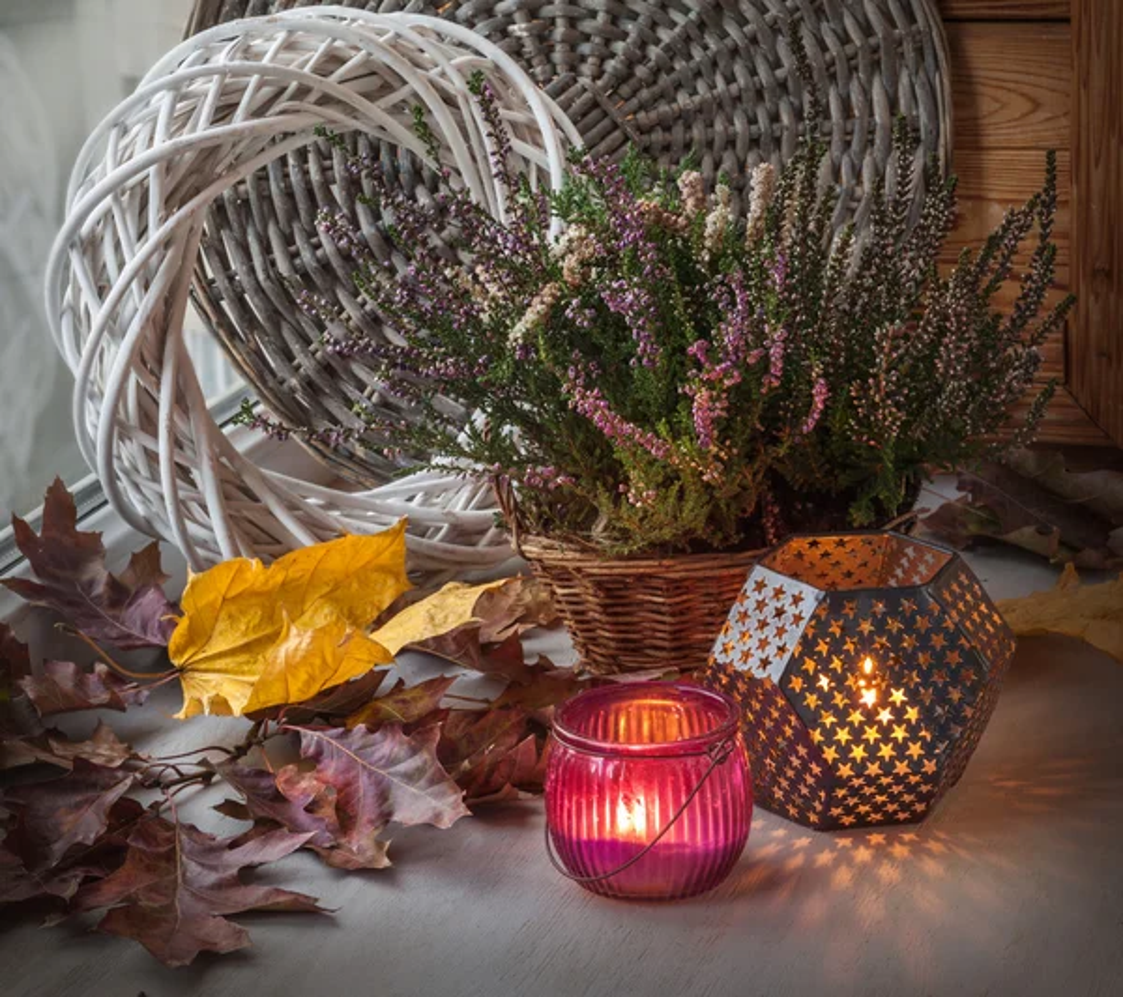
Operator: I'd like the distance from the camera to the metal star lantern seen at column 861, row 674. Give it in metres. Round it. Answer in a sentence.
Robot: In camera coordinates, the metal star lantern seen at column 861, row 674 has a depth of 0.84 metres.
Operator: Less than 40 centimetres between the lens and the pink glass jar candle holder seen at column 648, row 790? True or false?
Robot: false
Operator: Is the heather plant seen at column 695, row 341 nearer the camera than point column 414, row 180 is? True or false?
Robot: true
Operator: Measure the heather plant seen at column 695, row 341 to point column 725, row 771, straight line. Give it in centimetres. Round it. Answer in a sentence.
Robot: Going straight from the heather plant seen at column 695, row 341 to point column 725, row 771 covers 19 centimetres.
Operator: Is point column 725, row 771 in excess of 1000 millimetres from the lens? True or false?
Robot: false
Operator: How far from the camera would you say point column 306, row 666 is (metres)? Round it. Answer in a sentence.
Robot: The distance between the lens and point column 306, row 666 is 0.88 metres.
